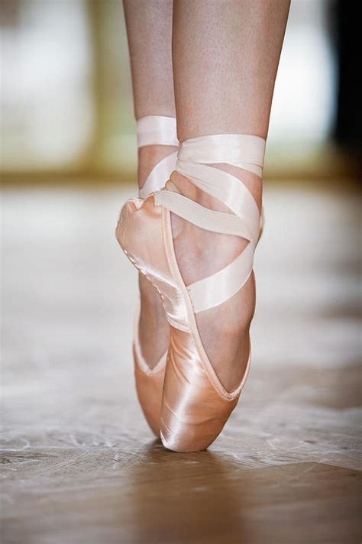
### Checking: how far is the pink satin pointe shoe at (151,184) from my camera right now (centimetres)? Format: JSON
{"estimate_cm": 105.0}

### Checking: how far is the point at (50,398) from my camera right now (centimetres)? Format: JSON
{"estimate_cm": 110.8}

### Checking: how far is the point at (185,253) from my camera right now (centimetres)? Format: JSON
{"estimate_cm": 93.1}

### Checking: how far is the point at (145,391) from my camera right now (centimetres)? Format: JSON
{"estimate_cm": 102.6}

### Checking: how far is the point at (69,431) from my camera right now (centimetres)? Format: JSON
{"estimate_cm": 100.0}

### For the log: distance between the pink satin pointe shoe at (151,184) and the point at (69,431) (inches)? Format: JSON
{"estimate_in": 8.7}

